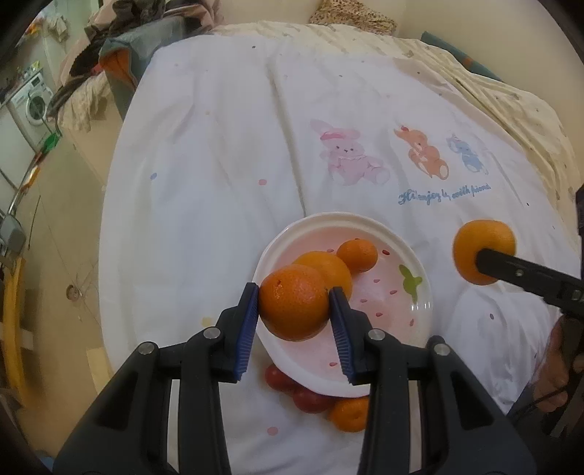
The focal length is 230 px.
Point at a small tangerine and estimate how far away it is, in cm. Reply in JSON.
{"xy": [357, 255], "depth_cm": 22.2}
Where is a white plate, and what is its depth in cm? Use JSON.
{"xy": [409, 329], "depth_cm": 20.9}
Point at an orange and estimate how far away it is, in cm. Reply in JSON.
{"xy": [294, 308], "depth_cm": 10.3}
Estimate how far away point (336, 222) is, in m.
0.26
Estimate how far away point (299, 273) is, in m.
0.12
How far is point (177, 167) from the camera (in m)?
0.25
